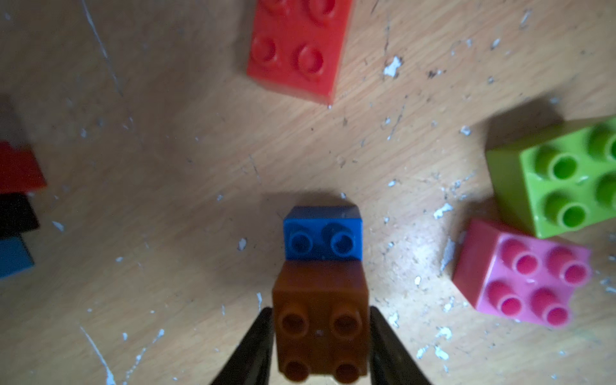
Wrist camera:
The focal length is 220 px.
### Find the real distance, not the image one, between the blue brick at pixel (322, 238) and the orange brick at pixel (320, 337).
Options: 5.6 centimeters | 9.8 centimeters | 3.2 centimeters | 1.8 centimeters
3.2 centimeters

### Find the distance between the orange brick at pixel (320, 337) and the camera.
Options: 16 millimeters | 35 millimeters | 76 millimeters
76 millimeters

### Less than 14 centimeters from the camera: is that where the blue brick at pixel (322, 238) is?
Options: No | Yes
Yes

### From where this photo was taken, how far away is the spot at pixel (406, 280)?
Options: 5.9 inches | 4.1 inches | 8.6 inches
4.1 inches

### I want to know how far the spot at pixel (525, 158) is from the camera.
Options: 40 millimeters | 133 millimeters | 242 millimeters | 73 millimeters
73 millimeters

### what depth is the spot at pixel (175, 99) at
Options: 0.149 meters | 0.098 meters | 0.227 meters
0.098 meters

